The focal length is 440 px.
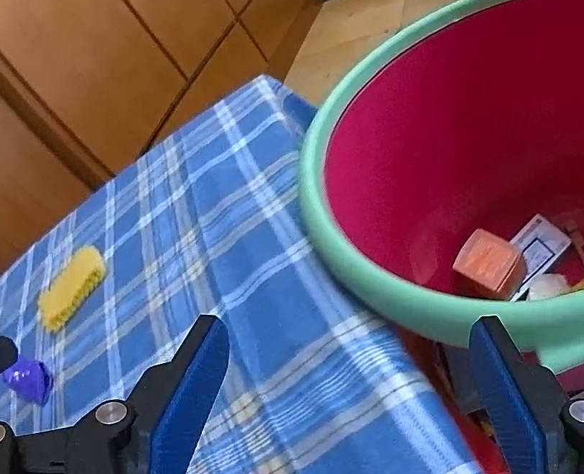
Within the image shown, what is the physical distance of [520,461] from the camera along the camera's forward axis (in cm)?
7.0

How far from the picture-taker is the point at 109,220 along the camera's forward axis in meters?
0.420

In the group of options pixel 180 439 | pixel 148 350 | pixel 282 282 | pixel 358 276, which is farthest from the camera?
pixel 148 350

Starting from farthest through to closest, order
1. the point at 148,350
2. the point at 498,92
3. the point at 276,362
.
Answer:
the point at 498,92, the point at 148,350, the point at 276,362

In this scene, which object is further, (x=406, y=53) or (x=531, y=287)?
(x=531, y=287)

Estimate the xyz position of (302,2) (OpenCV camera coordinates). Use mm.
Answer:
(23, -1073, 1851)

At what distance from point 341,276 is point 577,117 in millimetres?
237

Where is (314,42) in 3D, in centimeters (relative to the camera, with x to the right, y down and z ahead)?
(8.2, -83.8, 179.5)

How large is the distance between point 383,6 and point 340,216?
1802 mm

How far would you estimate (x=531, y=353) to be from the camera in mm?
151

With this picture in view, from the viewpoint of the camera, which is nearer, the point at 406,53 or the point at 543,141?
the point at 406,53

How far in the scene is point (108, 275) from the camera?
357mm

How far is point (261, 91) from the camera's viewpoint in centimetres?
41.6

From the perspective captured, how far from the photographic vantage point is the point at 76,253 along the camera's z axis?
1.388 ft

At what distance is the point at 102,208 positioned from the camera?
1.476ft

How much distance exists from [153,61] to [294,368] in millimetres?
1108

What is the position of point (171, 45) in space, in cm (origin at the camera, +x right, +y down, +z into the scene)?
(-35.6, -53.5, 115.6)

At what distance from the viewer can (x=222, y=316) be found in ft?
0.827

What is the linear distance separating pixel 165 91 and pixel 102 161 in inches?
11.71

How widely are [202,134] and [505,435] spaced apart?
1.295 ft

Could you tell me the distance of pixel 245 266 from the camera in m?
0.266

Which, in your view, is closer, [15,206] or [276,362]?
[276,362]

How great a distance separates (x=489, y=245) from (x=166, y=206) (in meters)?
0.279
